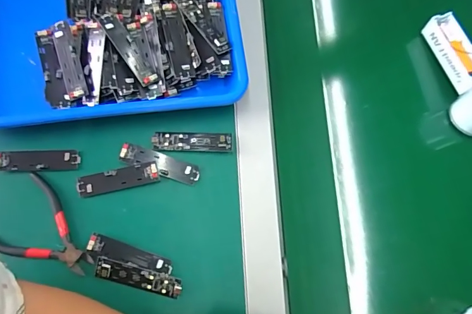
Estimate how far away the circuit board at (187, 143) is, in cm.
44.0
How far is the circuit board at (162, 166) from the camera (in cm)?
43.3
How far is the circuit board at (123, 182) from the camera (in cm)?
42.8
